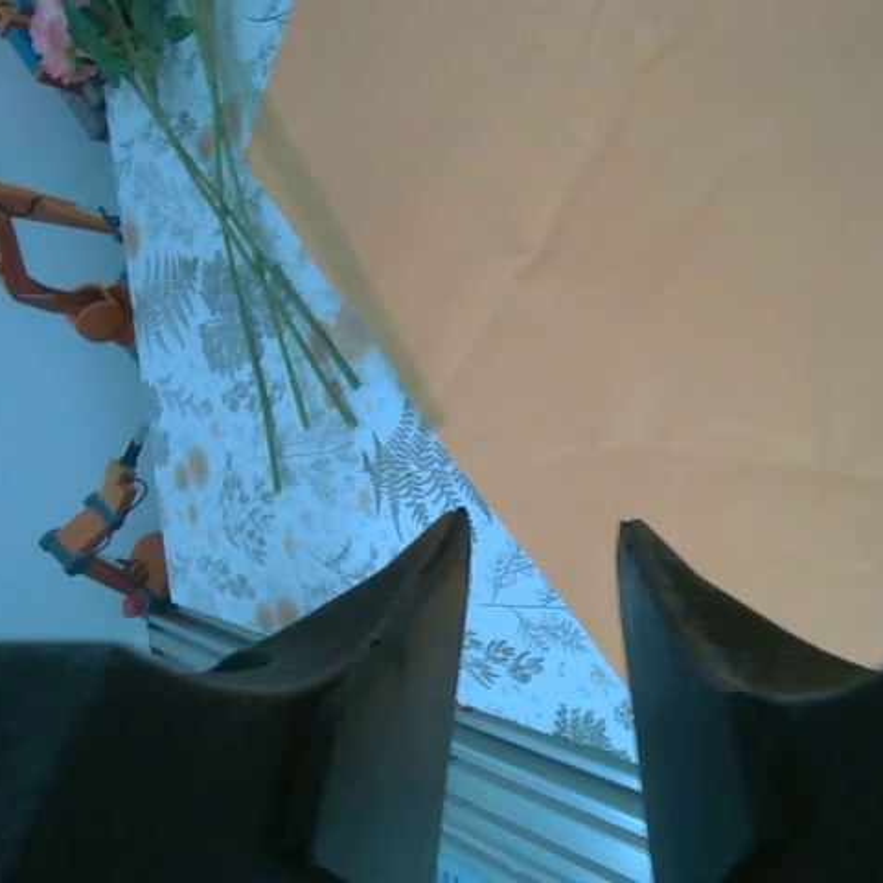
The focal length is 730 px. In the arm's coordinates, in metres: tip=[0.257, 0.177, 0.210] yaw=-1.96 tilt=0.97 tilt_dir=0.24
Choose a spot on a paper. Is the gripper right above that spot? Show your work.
Paper: at (753, 276)
Where the gripper would land: (855, 437)
Gap right in the image ≈ -0.047 m
Gap up in the image ≈ 0.067 m
Image right, in the arm's axes = (cos(yaw), sin(yaw)) = (cos(-1.96), sin(-1.96)) = (-0.379, -0.925)
Image up, in the arm's axes = (-sin(yaw), cos(yaw)) = (0.925, -0.379)
Move = gap right · image right + gap up · image up = -0.047 · (-0.379, -0.925) + 0.067 · (0.925, -0.379) = (0.080, 0.018) m
New position = tip + move = (0.257, 0.177) + (0.080, 0.018) = (0.337, 0.195) m
Distance to move = √(0.080² + 0.018²) = 0.082 m
Lined up (within 0.02 m)? 0.082 ≥ 0.02, so no
